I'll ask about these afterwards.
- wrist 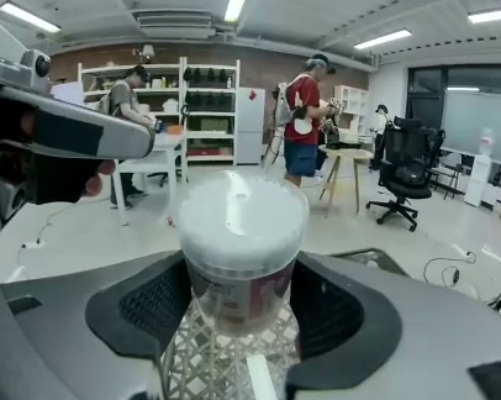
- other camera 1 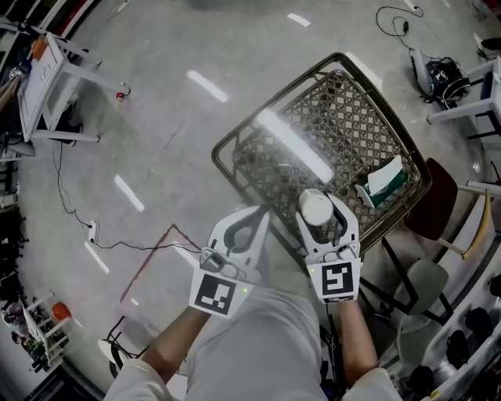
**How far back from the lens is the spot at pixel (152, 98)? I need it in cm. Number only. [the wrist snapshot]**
300

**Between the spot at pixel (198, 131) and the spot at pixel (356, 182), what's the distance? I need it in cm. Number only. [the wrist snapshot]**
278

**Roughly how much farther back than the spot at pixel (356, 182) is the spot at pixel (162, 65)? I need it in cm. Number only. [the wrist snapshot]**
46

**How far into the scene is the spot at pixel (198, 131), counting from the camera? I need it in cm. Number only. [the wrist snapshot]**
325

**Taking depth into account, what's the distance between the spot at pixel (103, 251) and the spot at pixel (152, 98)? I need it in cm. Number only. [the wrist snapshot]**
307

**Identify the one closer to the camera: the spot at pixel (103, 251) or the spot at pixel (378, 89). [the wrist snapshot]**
spot at pixel (103, 251)

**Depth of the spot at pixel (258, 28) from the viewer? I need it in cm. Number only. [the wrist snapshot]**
279

